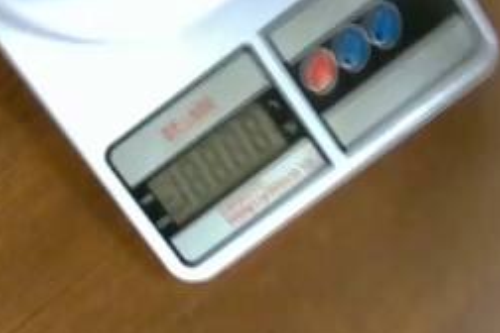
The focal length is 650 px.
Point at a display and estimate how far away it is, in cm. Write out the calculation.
Location: (245, 145)
Opposite edges: (162, 204), (274, 122)
Span in the image = sqrt((274 - 162)^2 + (204 - 122)^2) = 139 px
Physical span: about 5.2 cm
Distance = focal length * physical span / span in the image = 650 * 5.2 / 139 = 24.3 cm
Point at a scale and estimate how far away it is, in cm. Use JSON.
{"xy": [231, 72], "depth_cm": 23.9}
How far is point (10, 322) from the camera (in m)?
0.264
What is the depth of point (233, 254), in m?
0.248
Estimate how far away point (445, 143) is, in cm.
26.0
